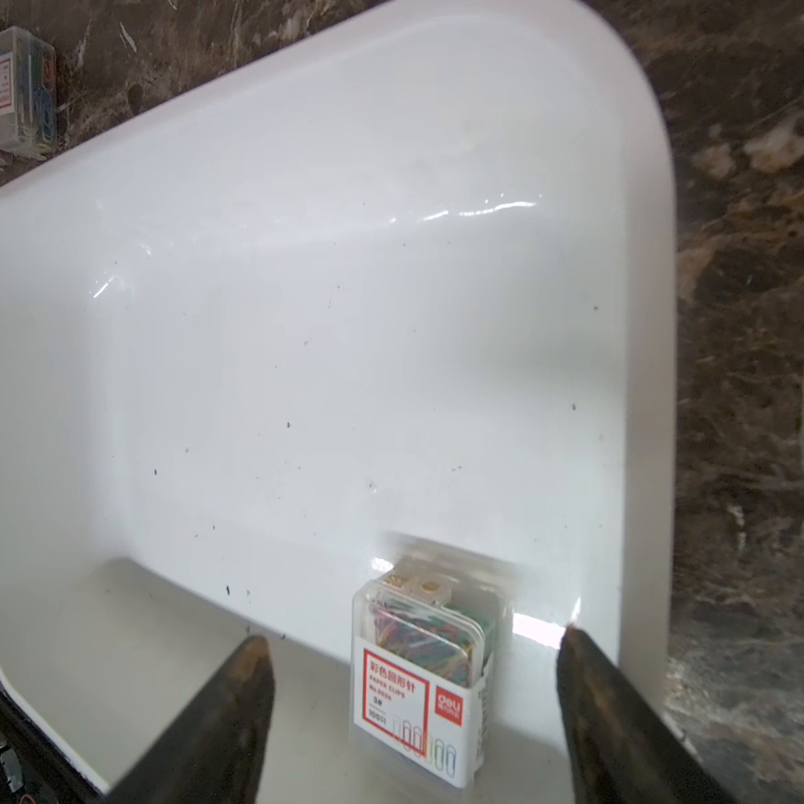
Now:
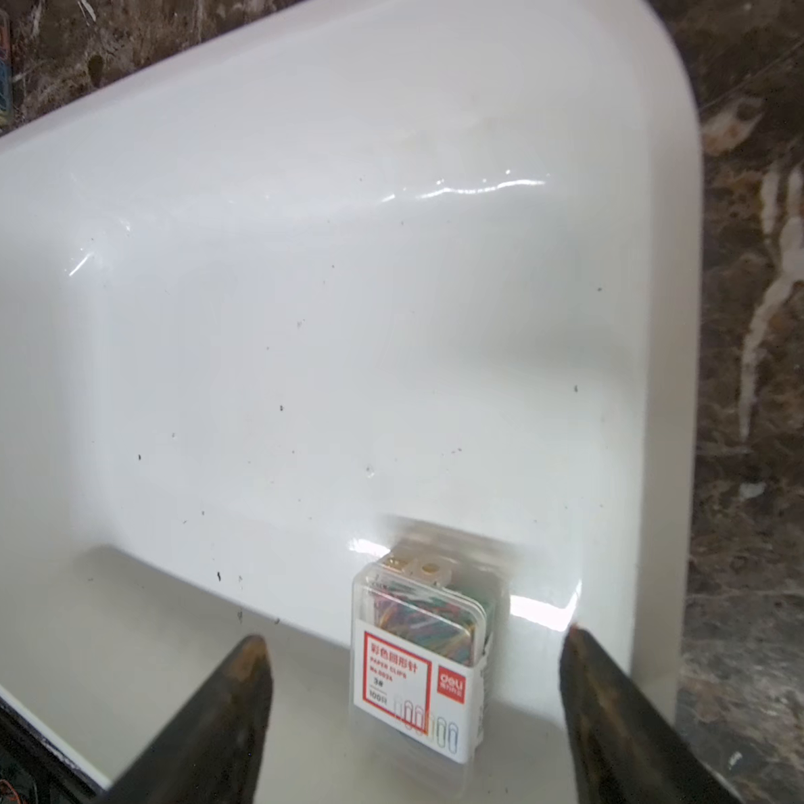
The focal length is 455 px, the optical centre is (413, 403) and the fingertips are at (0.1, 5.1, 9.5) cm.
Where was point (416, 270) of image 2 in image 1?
[423, 290]
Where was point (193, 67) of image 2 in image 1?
[225, 93]
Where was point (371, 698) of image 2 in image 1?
[370, 717]
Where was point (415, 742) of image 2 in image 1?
[414, 764]
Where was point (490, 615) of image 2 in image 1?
[489, 635]
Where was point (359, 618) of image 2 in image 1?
[359, 635]
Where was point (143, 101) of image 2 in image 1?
[176, 127]
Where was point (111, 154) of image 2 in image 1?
[143, 179]
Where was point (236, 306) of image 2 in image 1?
[249, 326]
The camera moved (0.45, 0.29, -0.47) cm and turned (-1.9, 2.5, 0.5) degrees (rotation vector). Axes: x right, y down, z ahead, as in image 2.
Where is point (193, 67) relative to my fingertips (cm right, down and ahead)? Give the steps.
Match in image 1: (225, 93)
Lens distortion: small
Without the rotation = (225, 93) rotated by (1.9, -2.5, -0.5) degrees = (194, 66)
Disparity in x = 194 − 193 = 1 px, too small to triangulate
Depth ≈ 12.7 cm
Right of the camera ≈ -6.2 cm
Down from the camera ≈ -8.8 cm
Offset = (right, down, depth) − fingertips = (-6.2, -8.8, 12.7) − (0.1, 5.1, 9.5) = (-6.3, -13.9, 3.2) cm
Between the fingers? no
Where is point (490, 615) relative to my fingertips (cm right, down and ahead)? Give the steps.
Match in image 1: (489, 635)
Lens distortion: small, but non-square pixels can throw off triangulation
Depth ≈ 16.7 cm
Right of the camera ≈ 2.8 cm
Down from the camera ≈ 7.3 cm
Offset = (right, down, depth) − fingertips = (2.8, 7.3, 16.7) − (0.1, 5.1, 9.5) = (2.7, 2.2, 7.2) cm
Between the fingers? no
